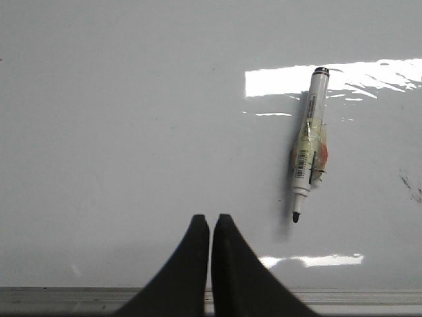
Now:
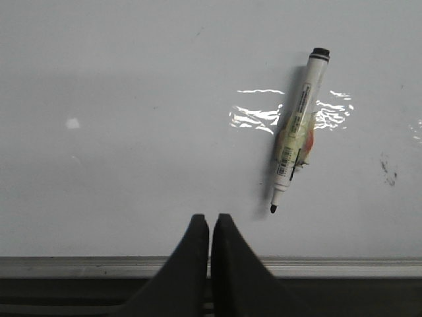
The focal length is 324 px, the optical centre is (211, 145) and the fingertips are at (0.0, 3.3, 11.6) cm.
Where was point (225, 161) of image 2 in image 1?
[241, 177]
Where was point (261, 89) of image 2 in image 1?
[272, 112]
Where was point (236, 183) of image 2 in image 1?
[253, 199]
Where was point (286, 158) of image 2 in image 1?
[303, 160]
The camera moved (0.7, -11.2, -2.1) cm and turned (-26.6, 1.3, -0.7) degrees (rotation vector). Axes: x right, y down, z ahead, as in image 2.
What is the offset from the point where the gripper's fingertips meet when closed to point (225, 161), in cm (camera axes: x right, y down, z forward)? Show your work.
In image 1: (241, 177)
Lens distortion: small
Without the rotation = (241, 177) rotated by (26.6, -1.3, 0.7) degrees = (236, 21)
Parallax in y = 21 - 161 = -140 px
Pixels from centre = 21 - 145 = -124 px
Depth = (focal length * move down - pixels from centre * move ahead) / parallax = (324 * (-11.2) - (-124) * (-2.1)) / (-140) = (-3628.8 - 260.4) / (-140) = -3889.2 / (-140) = 27.8 cm
Right of the camera = (x - centre x) * depth / focal length = (225 - 211) * 27.8 / 324 = 1.2 cm
Down from the camera = (y - centre y) * depth / focal length = (161 - 145) * 27.8 / 324 = 1.4 cm
Offset = (right, down, depth) - fingertips = (1.2, 1.4, 27.8) - (0.0, 3.3, 11.6) = (1.2, -1.9, 16.2) cm
Is that point where the fingertips would close? no
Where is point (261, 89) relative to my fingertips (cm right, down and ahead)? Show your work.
In image 1: (272, 112)
Lens distortion: small
Without the rotation = (272, 112) rotated by (26.6, -1.3, 0.7) degrees = (276, -59)
Parallax in y = -59 - 89 = -148 px
Pixels from centre = -59 - 145 = -204 px
Depth = (focal length * move down - pixels from centre * move ahead) / parallax = (324 * (-11.2) - (-204) * (-2.1)) / (-148) = (-3628.8 - 428.4) / (-148) = -4057.2 / (-148) = 27.4 cm
Right of the camera = (x - centre x) * depth / focal length = (261 - 211) * 27.4 / 324 = 4.2 cm
Down from the camera = (y - centre y) * depth / focal length = (89 - 145) * 27.4 / 324 = -4.7 cm
Offset = (right, down, depth) - fingertips = (4.2, -4.7, 27.4) - (0.0, 3.3, 11.6) = (4.2, -8.0, 15.8) cm
Is that point where the fingertips would close? no
